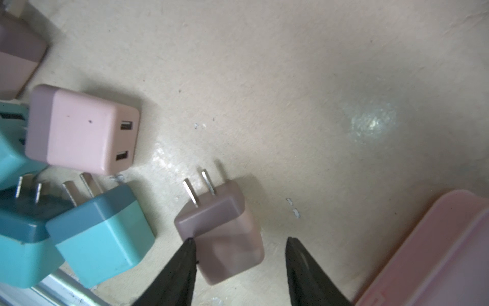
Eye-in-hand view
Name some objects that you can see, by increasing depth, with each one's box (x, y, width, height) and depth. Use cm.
pink usb wall charger: [25, 85, 115, 90]; 9.3 cm
blue usb wall charger: [46, 173, 109, 115]; 10.0 cm

